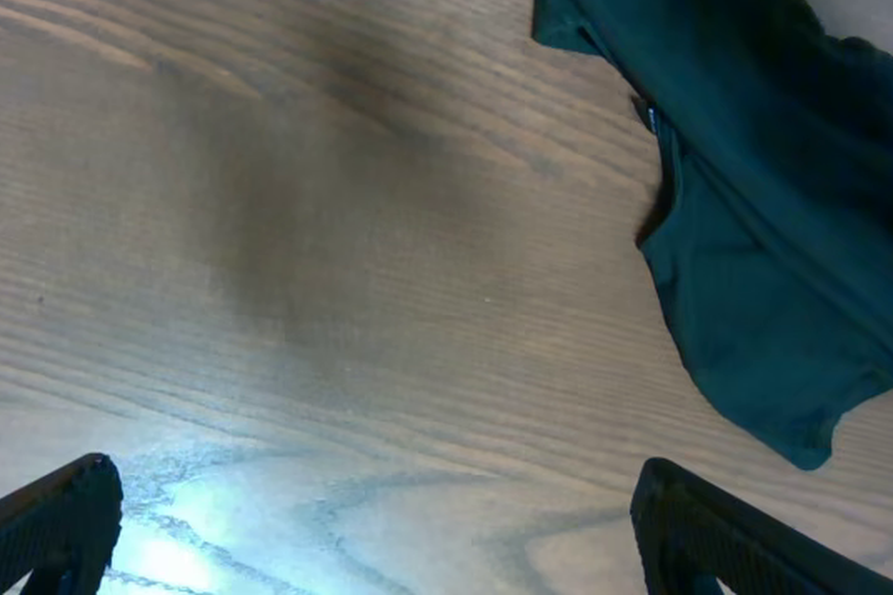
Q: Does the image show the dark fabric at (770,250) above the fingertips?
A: yes
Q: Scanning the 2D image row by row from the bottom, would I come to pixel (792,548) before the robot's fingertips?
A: yes
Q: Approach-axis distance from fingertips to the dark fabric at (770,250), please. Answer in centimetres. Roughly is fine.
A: approx. 26 cm
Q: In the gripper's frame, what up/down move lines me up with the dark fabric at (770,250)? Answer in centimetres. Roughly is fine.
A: down by 6 cm
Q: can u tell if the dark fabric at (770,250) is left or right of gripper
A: right
